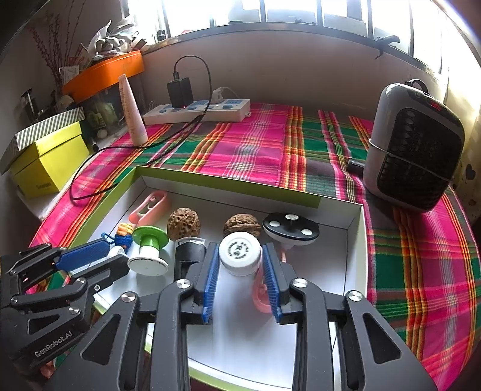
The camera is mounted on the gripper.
If the camera may only move in a straight line, which of the power strip or the white round cap seen at [239, 250] is the shorter trip to bump?
A. the white round cap
B. the power strip
Answer: A
Sweeping a ruler's edge top-to-bottom across the picture, which object does it meet first, the power strip or the white round cap seen at [239, 250]?
A. the white round cap
B. the power strip
Answer: B
Which has less clearance from the photo's bottom edge, the power strip or the white round cap seen at [239, 250]?
A. the white round cap
B. the power strip
Answer: A
